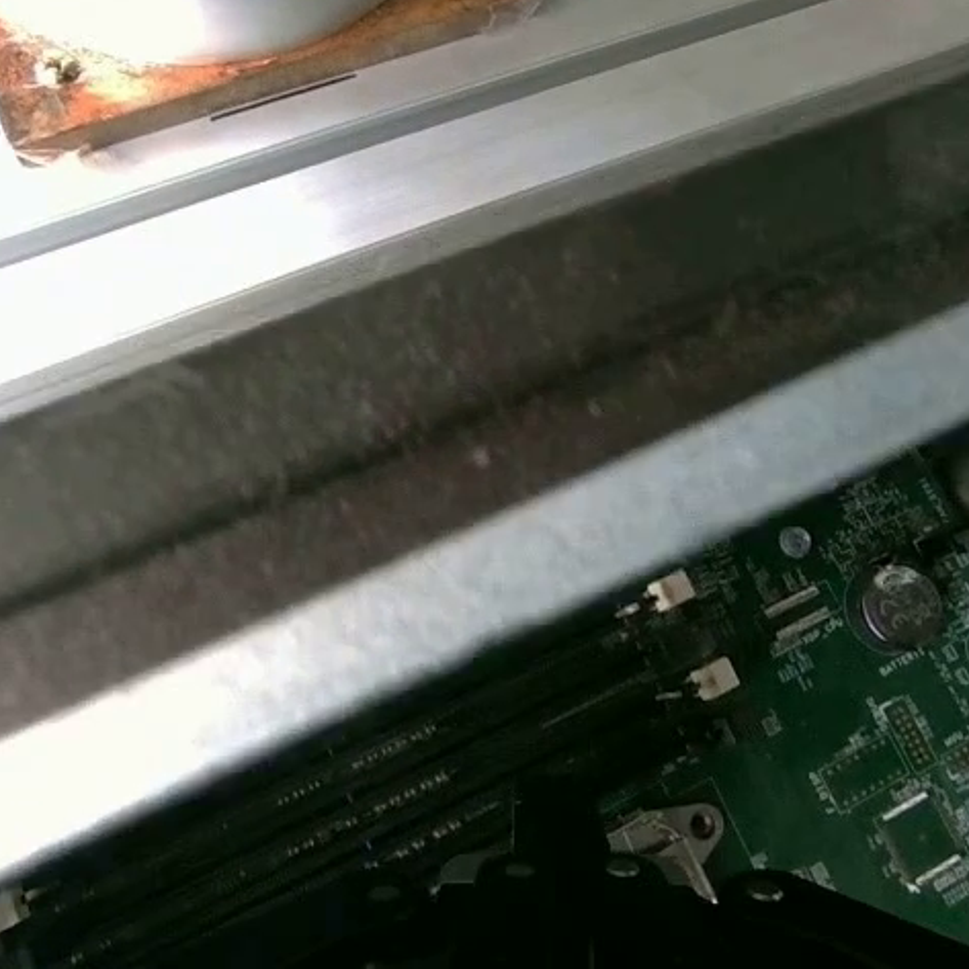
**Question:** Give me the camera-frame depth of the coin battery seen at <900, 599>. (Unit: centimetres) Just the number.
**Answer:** 19.2

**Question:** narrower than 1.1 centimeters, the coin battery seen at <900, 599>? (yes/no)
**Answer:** no

